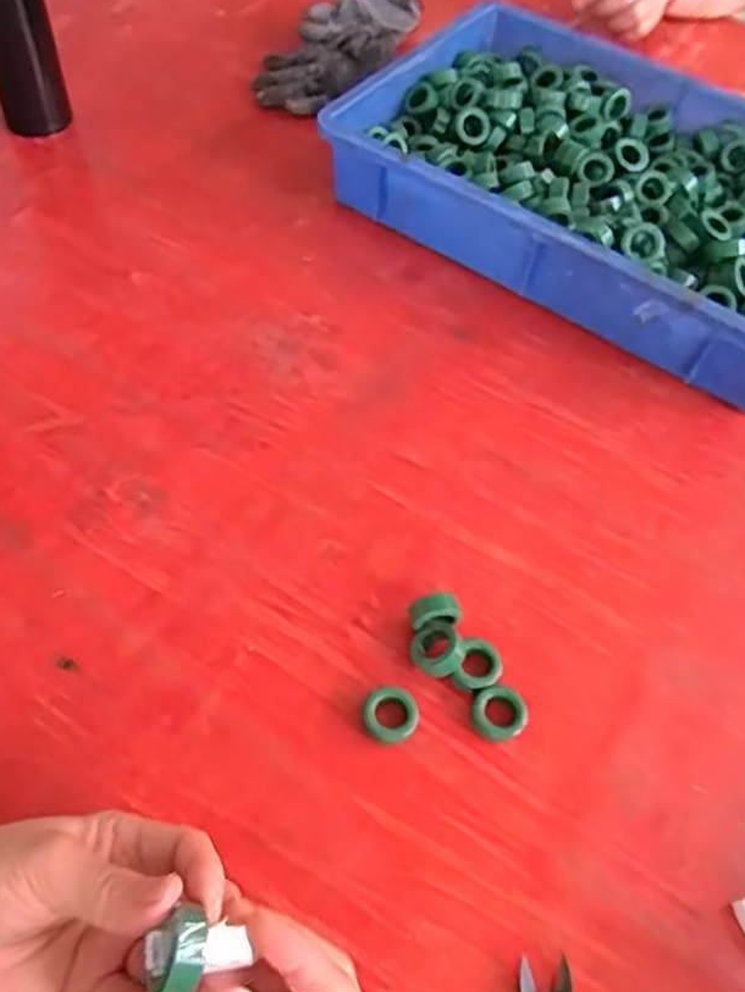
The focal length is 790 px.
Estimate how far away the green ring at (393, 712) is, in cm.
44.8
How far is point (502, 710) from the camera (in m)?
0.449
